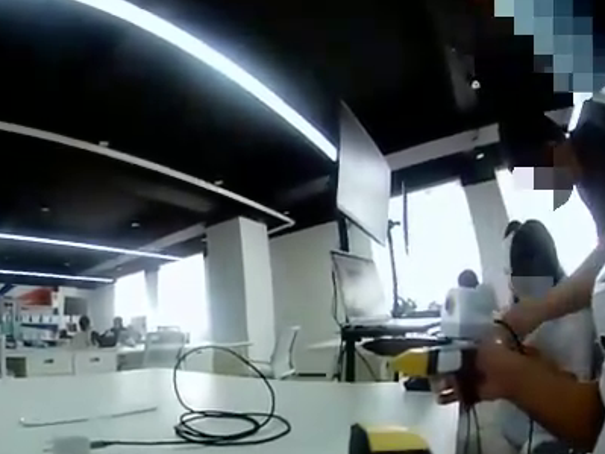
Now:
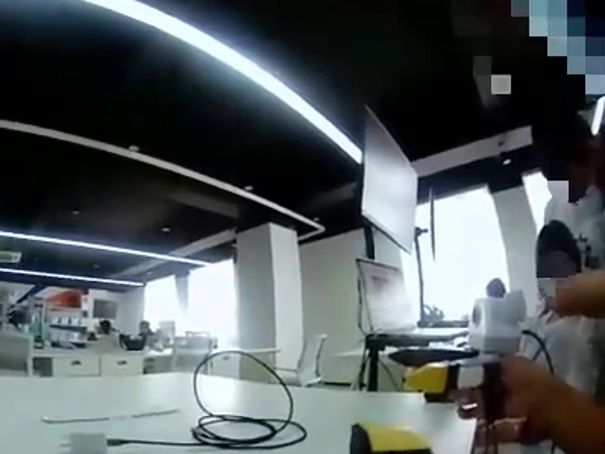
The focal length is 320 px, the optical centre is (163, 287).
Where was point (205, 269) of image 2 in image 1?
[175, 264]
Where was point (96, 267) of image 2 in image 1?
[66, 265]
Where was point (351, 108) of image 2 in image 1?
[326, 104]
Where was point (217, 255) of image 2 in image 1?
[187, 250]
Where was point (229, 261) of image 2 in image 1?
[199, 256]
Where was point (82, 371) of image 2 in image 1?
[56, 369]
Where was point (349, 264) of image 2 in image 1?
[322, 257]
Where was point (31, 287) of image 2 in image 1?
[1, 286]
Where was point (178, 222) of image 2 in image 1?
[147, 217]
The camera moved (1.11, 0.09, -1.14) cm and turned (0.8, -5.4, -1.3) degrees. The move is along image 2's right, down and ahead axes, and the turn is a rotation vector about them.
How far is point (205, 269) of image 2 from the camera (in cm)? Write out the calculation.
Match in image 1: (175, 264)
Lens distortion: small
Without the rotation = (175, 264) rotated by (-0.8, 5.4, 1.3) degrees = (206, 269)
Parallax in x = 206 - 205 = 1 px, too small to triangulate
Depth by eye ≈ 705.5 cm
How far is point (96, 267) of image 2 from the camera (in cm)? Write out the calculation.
Match in image 1: (66, 265)
Lens distortion: small
Without the rotation = (66, 265) rotated by (-0.8, 5.4, 1.3) degrees = (99, 268)
Parallax in x = 99 - 96 = 3 px, too small to triangulate
Depth by eye ≈ 705.0 cm
